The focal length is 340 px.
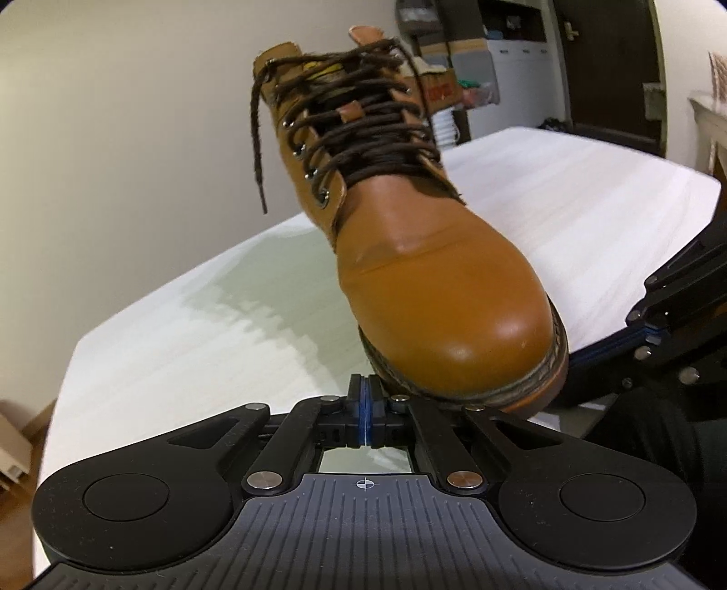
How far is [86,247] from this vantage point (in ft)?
4.164

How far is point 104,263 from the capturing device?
136.1cm

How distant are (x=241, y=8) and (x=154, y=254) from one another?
1.384 meters

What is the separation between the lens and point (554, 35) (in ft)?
7.158

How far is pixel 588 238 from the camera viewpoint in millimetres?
266

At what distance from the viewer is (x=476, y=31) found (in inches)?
73.20

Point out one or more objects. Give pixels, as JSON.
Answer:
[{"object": "boot", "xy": [427, 254]}, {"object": "white table", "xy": [568, 191]}]

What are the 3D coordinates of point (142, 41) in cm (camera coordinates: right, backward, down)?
(-103.0, -101.5, -116.7)

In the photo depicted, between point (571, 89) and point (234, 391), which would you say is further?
point (571, 89)

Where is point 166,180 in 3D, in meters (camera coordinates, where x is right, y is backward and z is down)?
(-0.972, -1.427, -0.543)

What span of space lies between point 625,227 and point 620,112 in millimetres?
3323

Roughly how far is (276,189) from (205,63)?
0.828 meters

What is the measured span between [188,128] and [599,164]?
1679 mm

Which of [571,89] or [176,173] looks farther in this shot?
[571,89]

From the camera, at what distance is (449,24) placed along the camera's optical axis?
1.919m

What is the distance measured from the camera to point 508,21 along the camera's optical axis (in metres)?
2.221

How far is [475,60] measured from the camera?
1.982 meters

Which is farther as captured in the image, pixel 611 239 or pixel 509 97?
pixel 509 97
